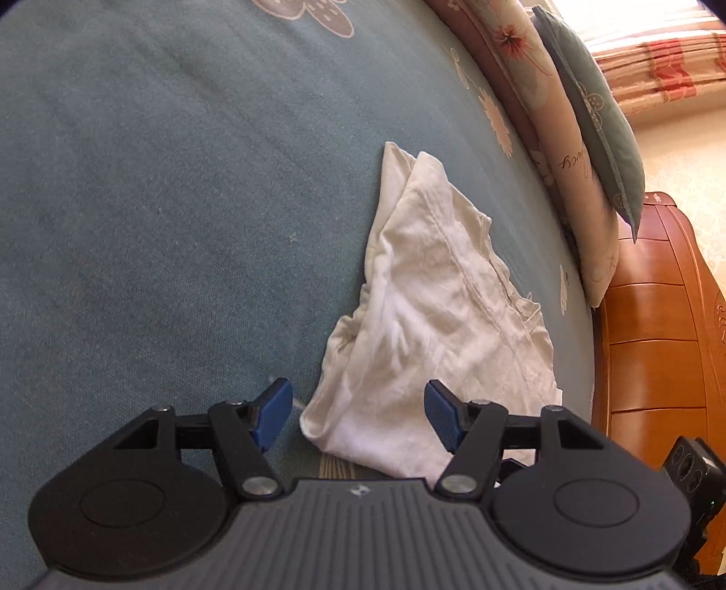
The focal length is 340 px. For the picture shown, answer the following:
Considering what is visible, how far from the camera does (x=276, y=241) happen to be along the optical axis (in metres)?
0.157

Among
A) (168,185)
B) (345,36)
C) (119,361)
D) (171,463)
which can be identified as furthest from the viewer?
(345,36)

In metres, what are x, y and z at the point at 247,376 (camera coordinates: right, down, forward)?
(-0.048, 0.030, 0.137)

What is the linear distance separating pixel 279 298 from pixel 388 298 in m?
0.070

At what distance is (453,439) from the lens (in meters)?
0.105

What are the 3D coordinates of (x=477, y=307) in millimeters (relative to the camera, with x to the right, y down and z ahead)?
(107, 1, 294)

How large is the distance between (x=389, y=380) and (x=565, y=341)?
23.91 inches

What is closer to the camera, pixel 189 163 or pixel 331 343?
pixel 189 163

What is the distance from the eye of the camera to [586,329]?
0.890 metres

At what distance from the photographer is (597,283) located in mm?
908

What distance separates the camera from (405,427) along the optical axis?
0.189 meters

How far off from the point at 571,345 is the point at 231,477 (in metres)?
0.812

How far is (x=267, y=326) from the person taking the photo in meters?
0.148

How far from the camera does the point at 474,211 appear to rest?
0.317 metres

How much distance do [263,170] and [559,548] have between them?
0.595 feet

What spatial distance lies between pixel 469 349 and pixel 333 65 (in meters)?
0.254

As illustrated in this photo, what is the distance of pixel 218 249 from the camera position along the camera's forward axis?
0.444 ft

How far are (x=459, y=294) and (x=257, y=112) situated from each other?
0.662 feet

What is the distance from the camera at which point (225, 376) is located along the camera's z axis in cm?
13.0

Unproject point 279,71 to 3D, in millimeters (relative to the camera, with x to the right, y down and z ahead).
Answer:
(-51, -149, 171)

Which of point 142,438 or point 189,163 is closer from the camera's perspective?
point 142,438

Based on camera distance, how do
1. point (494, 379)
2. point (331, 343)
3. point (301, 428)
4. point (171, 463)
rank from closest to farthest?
point (171, 463)
point (301, 428)
point (331, 343)
point (494, 379)

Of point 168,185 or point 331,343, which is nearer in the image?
point 168,185
